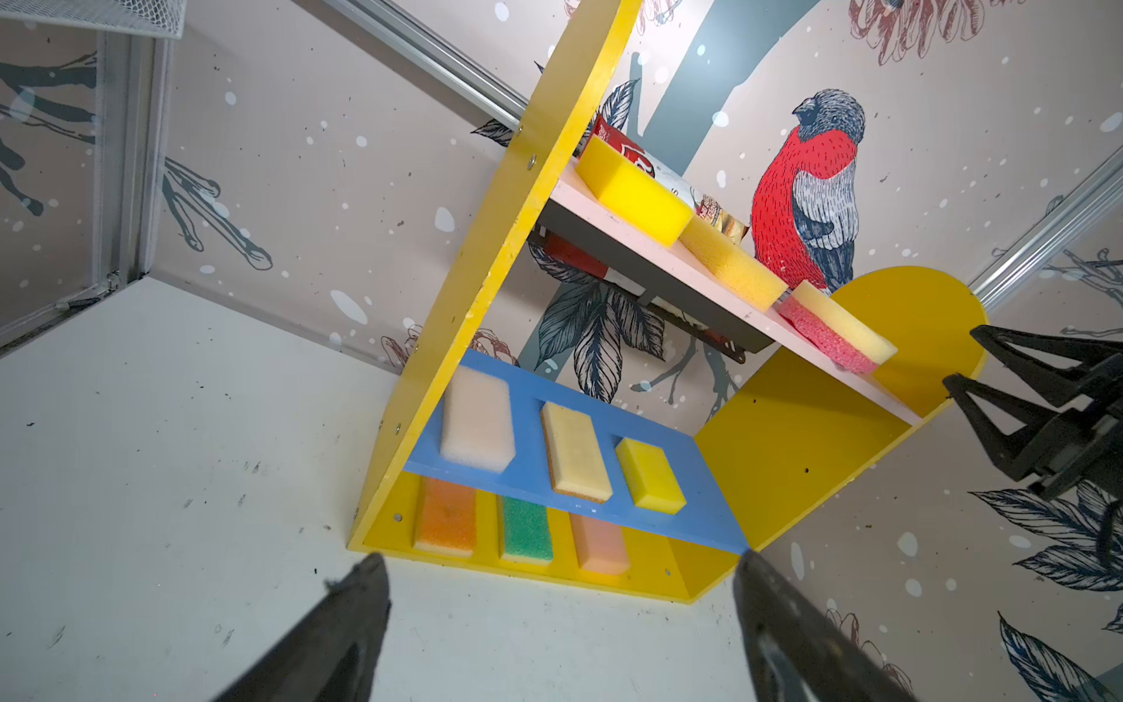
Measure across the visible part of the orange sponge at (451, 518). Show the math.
Actual size ≈ 6.8 cm
Edge pixels: (418, 513), (475, 522)
Size in pixels = √((475 − 418)² + (522 − 513)²) = 58 px
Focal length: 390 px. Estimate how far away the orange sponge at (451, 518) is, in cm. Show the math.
Distance from the camera = focal length × actual size / size in pixels = 390 × 6.8 / 58 = 45.7 cm
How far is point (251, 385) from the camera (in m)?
0.492
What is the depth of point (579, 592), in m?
0.529
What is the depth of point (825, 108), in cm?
55.9
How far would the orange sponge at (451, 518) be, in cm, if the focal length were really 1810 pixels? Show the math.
Distance from the camera = focal length × actual size / size in pixels = 1810 × 6.8 / 58 = 212.2 cm
